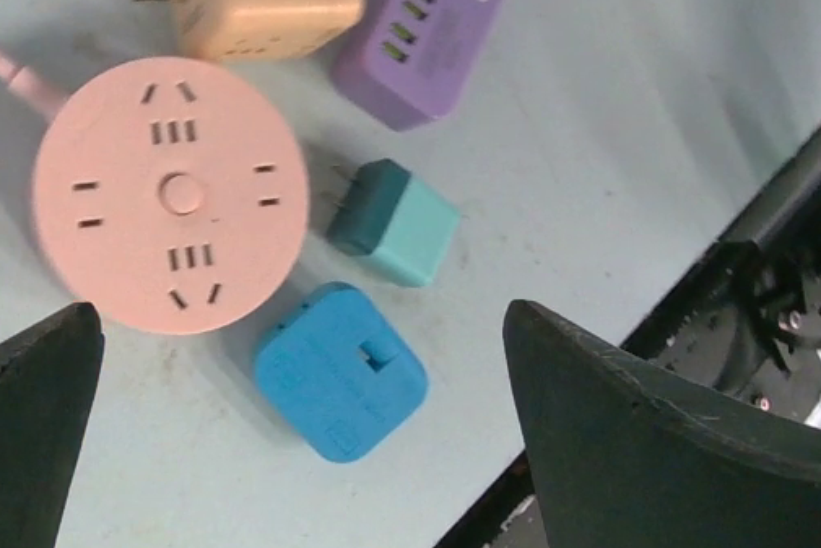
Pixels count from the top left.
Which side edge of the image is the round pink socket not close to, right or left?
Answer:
Right.
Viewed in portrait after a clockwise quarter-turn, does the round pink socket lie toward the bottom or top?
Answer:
Top.
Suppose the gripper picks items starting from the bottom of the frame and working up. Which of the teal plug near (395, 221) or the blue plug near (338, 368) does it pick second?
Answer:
The teal plug.
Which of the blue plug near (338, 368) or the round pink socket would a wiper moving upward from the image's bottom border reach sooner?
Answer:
The blue plug.
